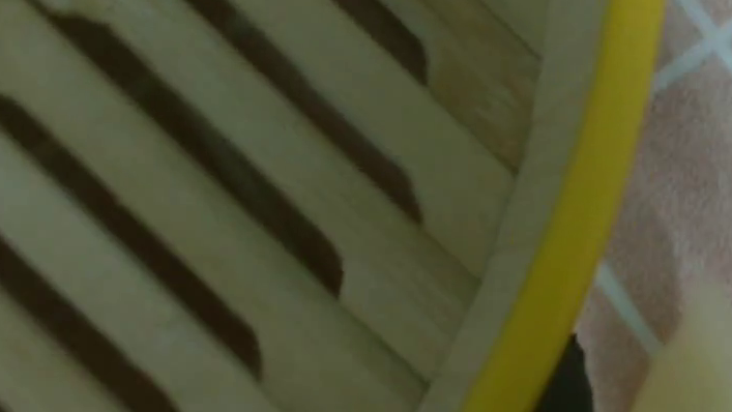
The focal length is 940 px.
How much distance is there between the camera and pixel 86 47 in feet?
0.45

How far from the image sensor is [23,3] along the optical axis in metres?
0.14

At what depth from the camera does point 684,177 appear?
172mm

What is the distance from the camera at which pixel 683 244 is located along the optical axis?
170 mm

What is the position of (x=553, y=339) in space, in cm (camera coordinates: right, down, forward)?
(1.9, 1.4, 9.7)

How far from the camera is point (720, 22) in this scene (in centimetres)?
17.6

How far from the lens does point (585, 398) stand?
9.7 cm

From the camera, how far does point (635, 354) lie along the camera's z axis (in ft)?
0.55

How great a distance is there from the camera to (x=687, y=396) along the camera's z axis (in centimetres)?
16.6

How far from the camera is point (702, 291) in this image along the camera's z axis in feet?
0.56
